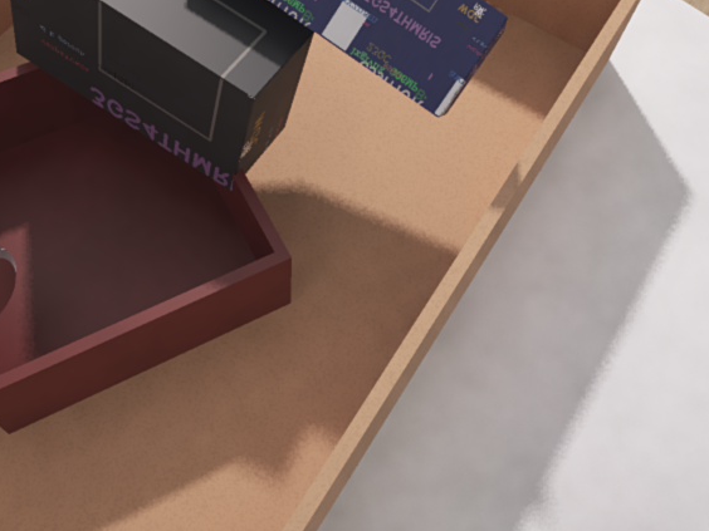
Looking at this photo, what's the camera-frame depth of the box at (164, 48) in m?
0.471
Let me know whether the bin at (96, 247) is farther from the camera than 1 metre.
no
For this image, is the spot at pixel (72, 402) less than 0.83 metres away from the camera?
yes
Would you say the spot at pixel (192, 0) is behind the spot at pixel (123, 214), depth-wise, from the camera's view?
no
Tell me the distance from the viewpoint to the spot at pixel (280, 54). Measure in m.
0.482
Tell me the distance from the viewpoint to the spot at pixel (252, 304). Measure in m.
0.541
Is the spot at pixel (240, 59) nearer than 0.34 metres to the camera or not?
no
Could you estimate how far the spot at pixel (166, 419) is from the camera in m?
0.536
